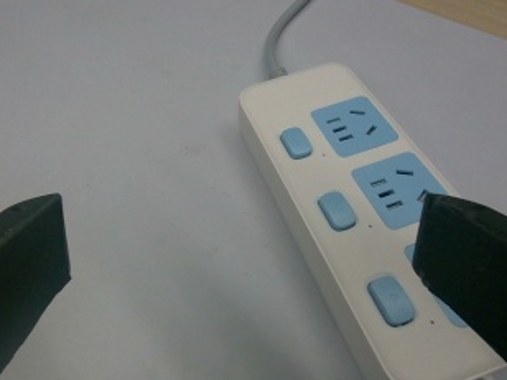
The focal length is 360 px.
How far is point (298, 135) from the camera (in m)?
0.18
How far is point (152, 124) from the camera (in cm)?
24.0
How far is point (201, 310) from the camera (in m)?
0.17
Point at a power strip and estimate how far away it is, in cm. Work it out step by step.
Position in the image: (348, 171)
Edges: (308, 261), (452, 189)
Size in pixels = √((452 − 308)² + (261 − 189)²) = 161 px
Real size ≈ 7.3 cm
Depth = focal length × real size ÷ size in pixels = 360 × 7.3 ÷ 161 = 16.3 cm
